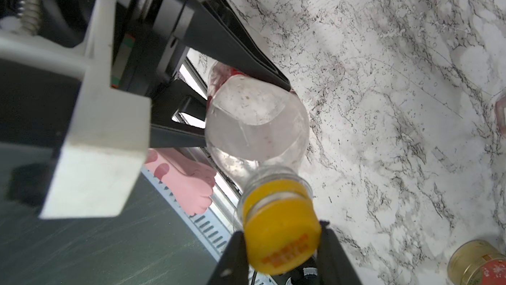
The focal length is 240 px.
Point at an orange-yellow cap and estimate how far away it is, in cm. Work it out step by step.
Location: (280, 236)
Edge pixels: (244, 231), (318, 221)
Span in pixels = sqrt((318 - 244)**2 + (231 - 221)**2) = 75 px
Real span ~ 2.6 cm
Distance = focal length * real span / span in pixels = 240 * 2.6 / 75 = 8.3 cm
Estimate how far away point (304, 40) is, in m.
0.308
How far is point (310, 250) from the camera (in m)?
0.081
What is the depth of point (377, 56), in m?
0.328
